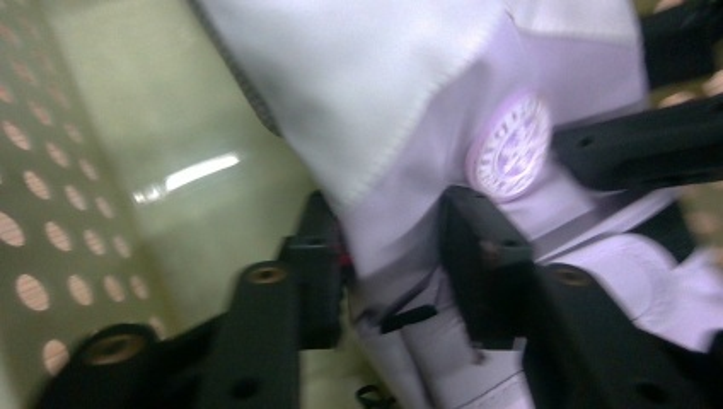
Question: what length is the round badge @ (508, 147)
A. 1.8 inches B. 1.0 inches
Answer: B.

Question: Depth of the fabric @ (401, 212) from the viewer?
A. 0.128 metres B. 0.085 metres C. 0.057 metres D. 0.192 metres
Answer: B.

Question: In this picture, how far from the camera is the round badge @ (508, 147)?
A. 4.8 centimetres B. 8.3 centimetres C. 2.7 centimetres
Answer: B.

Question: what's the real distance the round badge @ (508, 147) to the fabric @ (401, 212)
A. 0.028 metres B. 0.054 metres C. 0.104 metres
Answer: A.

